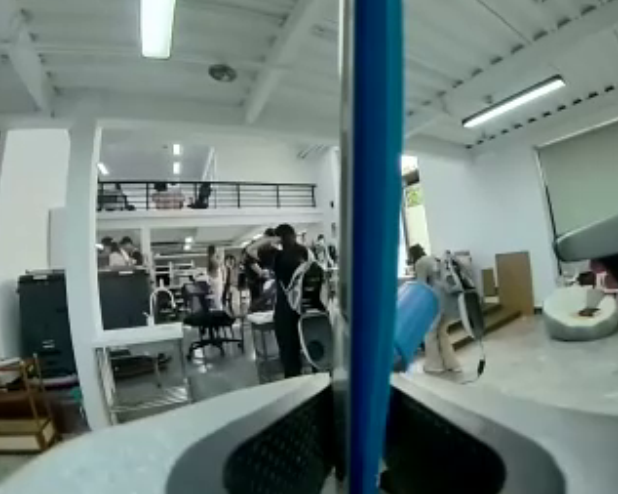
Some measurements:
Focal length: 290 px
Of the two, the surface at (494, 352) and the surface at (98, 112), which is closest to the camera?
surface at (98, 112)
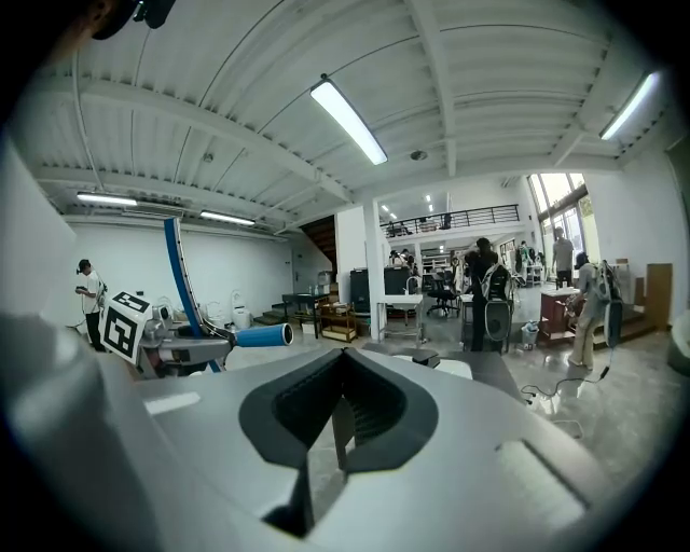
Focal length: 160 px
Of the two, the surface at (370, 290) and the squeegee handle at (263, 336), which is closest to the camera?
squeegee handle at (263, 336)
